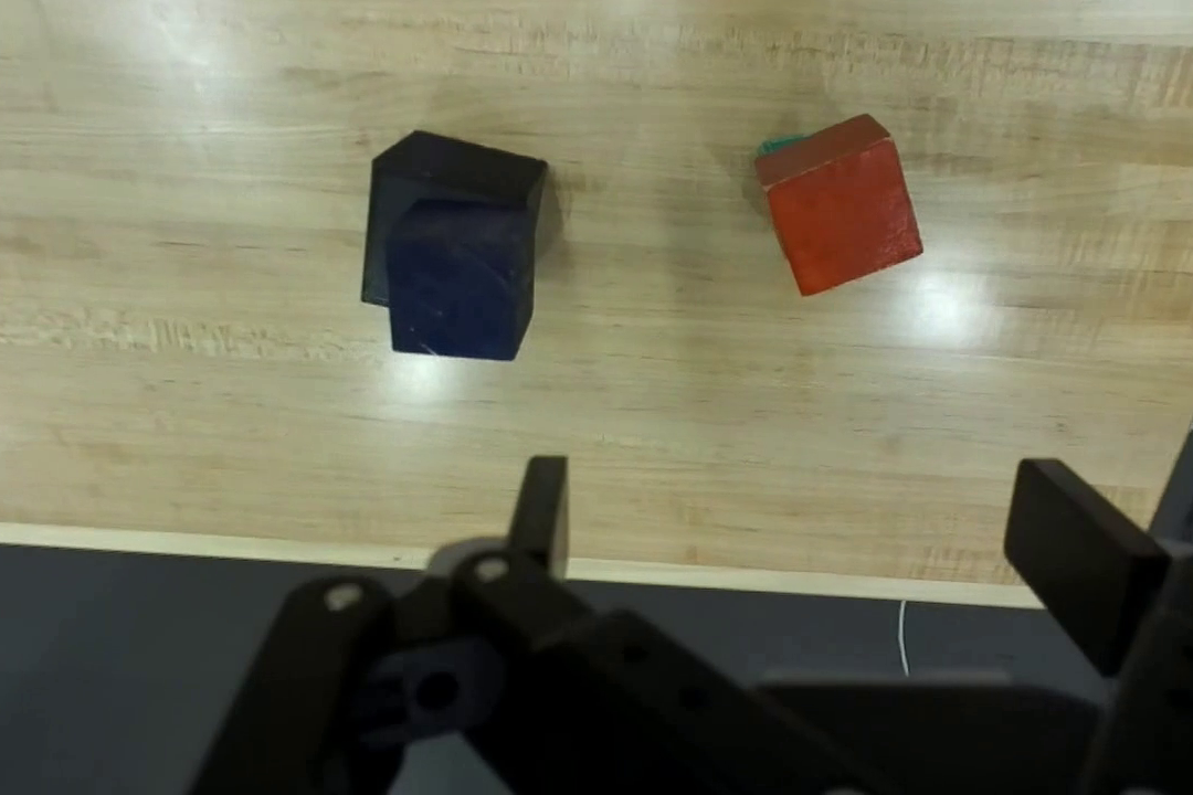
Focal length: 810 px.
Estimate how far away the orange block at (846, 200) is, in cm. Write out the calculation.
True span: about 5.1 cm
Edge pixels: (774, 228), (903, 180)
Span in pixels = sqrt((903 - 774)^2 + (228 - 180)^2) = 138 px
Depth = focal length * true span / span in pixels = 810 * 5.1 / 138 = 29.9 cm
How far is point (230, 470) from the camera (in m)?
0.491
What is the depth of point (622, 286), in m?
0.428
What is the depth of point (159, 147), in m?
0.403
